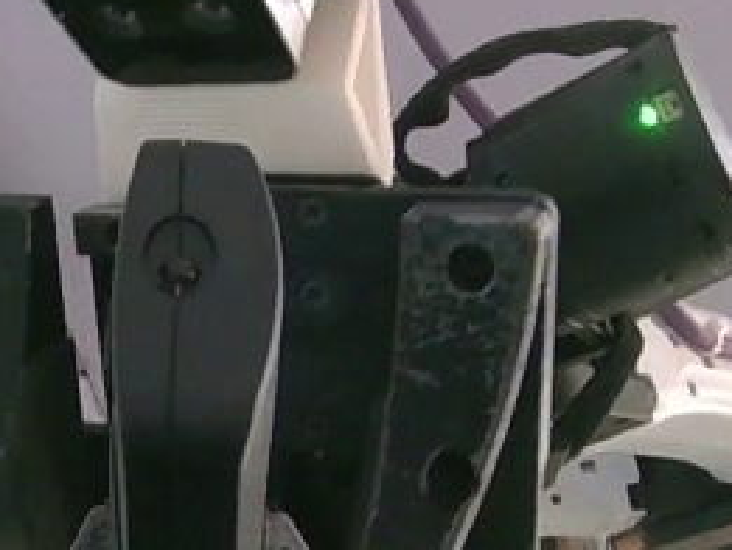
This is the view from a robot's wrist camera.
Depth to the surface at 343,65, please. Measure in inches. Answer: 7.9
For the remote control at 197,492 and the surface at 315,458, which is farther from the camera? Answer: surface at 315,458
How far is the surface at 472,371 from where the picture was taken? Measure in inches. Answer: 6.8
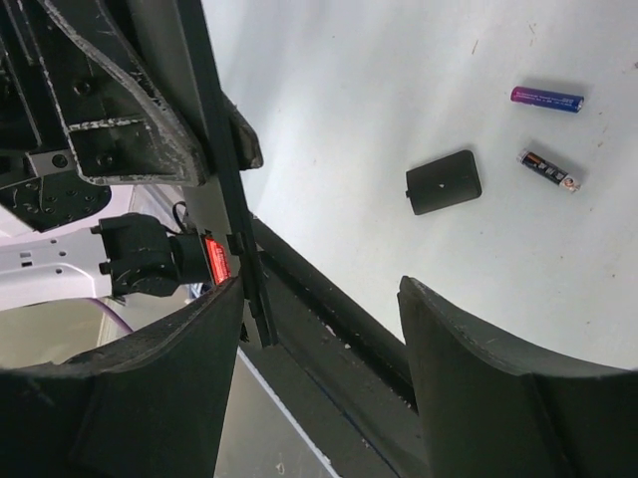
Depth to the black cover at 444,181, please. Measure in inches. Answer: 11.8
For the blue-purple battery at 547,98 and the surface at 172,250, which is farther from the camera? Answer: surface at 172,250
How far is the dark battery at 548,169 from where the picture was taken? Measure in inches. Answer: 9.9
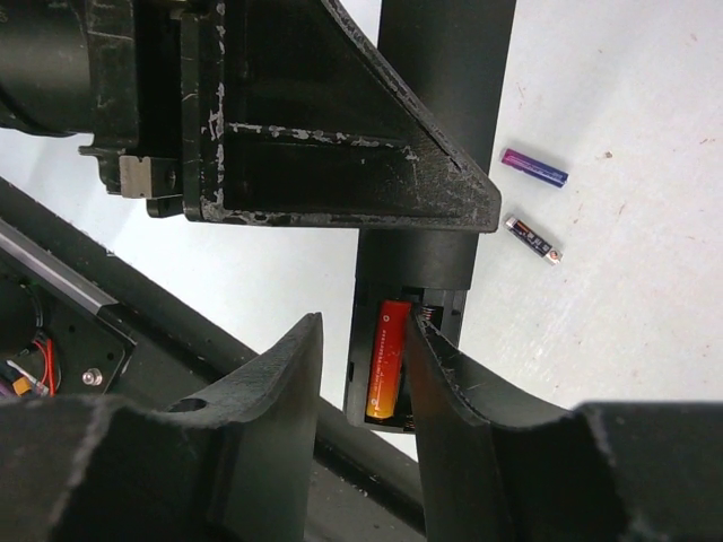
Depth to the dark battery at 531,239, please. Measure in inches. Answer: 11.4
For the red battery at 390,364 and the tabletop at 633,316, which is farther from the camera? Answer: tabletop
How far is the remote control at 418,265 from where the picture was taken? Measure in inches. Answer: 5.5
